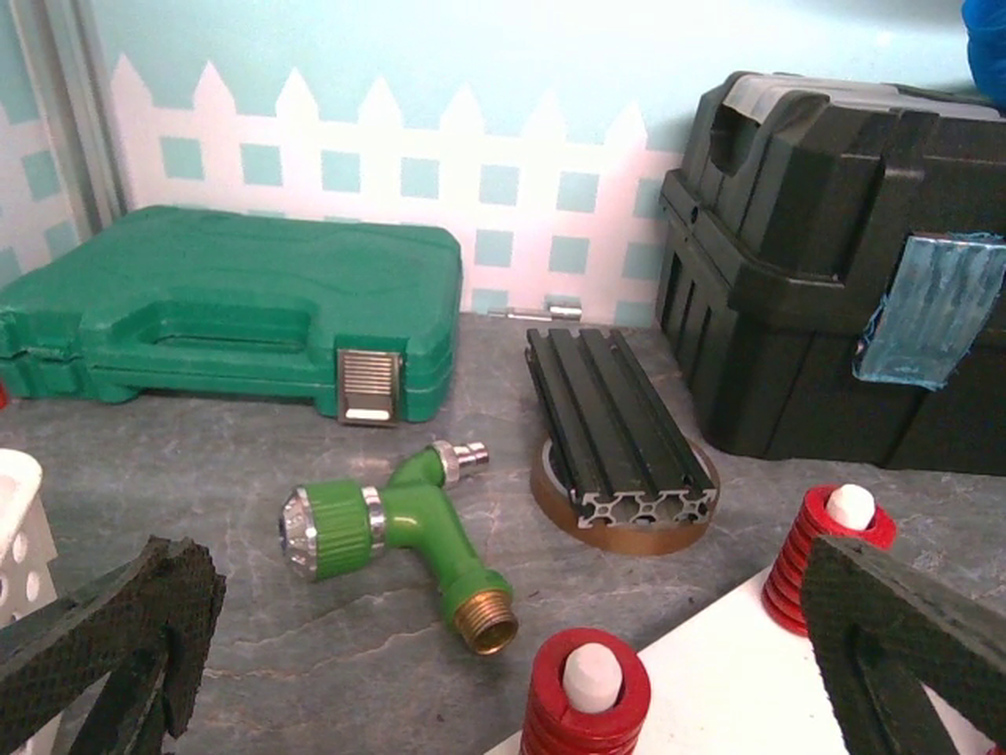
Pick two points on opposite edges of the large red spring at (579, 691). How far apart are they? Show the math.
Real span: about 3.0 cm
Edge pixels: (530, 691), (649, 691)
Span in pixels = 649 - 530 = 119 px
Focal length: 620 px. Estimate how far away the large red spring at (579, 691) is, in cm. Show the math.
Distance from the camera = focal length * real span / span in pixels = 620 * 3.0 / 119 = 15.6 cm
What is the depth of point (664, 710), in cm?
20.2
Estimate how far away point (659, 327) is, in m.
0.52
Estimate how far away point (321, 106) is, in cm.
44.6
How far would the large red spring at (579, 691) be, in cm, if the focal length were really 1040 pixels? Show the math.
Distance from the camera = focal length * real span / span in pixels = 1040 * 3.0 / 119 = 26.2 cm
